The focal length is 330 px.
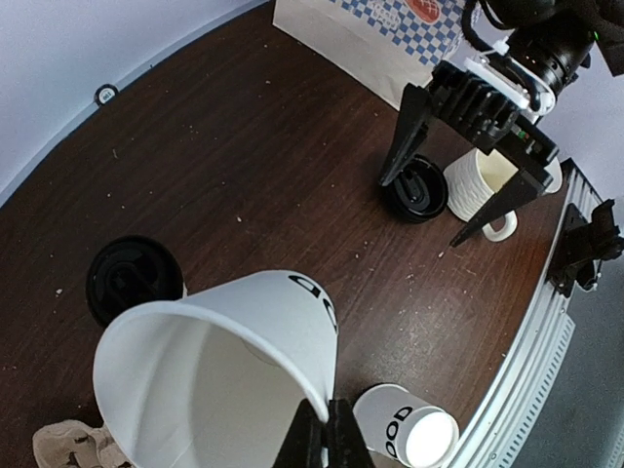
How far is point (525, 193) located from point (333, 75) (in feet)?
1.316

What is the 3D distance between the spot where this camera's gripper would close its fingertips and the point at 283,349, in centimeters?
3.0

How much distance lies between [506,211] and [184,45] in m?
0.529

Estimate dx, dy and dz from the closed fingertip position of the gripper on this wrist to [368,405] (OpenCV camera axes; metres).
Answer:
(0.052, 0.130, 0.246)

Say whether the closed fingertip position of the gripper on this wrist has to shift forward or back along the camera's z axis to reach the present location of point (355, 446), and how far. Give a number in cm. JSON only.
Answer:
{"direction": "back", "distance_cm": 2.7}

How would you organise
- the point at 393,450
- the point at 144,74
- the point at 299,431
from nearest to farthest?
1. the point at 299,431
2. the point at 393,450
3. the point at 144,74

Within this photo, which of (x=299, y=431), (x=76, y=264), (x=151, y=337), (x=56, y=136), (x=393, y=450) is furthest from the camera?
(x=56, y=136)

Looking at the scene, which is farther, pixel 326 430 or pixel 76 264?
pixel 76 264

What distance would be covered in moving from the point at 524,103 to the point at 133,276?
0.922 ft

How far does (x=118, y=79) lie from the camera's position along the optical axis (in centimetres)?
41.3

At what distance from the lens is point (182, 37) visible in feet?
1.485

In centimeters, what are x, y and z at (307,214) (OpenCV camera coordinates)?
(-1.6, -3.6, 40.9)

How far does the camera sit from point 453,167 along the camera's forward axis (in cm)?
44.0

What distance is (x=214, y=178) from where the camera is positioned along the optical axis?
1.297 feet

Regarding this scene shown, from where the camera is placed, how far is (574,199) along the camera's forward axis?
1.809 ft

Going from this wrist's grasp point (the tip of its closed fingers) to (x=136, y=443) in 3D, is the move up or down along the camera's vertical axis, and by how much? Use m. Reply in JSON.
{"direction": "down", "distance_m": 0.022}

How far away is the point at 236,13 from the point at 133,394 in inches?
24.42

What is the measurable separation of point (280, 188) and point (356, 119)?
16.6 cm

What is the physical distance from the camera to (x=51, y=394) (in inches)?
10.93

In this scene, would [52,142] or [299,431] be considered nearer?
[299,431]

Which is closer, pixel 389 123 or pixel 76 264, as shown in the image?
pixel 76 264

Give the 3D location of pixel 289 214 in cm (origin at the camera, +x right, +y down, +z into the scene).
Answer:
(-3.9, -3.6, 40.4)

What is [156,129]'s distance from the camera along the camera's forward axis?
0.396 metres

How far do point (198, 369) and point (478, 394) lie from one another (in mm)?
407

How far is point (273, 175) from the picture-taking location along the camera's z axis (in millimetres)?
413

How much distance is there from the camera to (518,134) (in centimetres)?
17.7

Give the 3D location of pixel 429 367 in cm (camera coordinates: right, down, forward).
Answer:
(14.1, 16.0, 38.9)
